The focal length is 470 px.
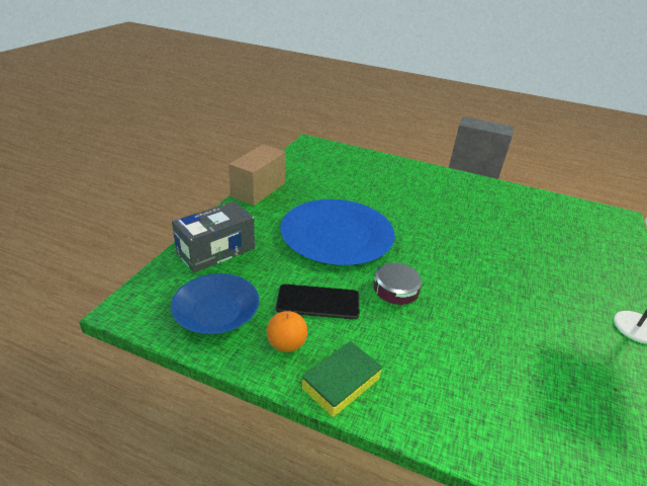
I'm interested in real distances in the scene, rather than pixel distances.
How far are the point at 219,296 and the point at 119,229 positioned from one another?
1.817m

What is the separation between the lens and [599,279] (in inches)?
36.66

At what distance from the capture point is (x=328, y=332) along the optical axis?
76.9cm

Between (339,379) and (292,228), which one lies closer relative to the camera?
(339,379)

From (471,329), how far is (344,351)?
0.792 feet

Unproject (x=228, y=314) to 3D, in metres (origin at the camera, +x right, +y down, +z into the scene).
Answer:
(-0.158, 0.119, 0.782)

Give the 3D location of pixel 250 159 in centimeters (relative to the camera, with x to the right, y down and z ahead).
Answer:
(-16.7, -19.0, 106.5)

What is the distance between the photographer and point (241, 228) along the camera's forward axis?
0.886 metres

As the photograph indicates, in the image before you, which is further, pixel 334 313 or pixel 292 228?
pixel 292 228

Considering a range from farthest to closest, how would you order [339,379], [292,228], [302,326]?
1. [292,228]
2. [302,326]
3. [339,379]

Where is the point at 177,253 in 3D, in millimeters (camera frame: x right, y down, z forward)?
(-283, 21, 904)

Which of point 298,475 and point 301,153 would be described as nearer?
point 301,153

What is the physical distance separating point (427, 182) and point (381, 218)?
247 millimetres

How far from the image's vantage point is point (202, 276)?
82.4 cm

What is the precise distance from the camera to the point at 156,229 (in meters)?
2.425

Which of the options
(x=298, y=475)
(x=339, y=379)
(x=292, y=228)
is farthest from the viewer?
(x=298, y=475)

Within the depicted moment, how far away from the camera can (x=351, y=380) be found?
0.661 m

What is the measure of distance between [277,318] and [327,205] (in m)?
0.418

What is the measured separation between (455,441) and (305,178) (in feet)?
2.429

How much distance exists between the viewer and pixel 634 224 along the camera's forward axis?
43.86 inches

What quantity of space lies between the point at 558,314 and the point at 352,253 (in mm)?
392

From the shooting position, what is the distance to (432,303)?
2.767ft

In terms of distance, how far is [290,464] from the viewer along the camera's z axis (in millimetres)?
1467
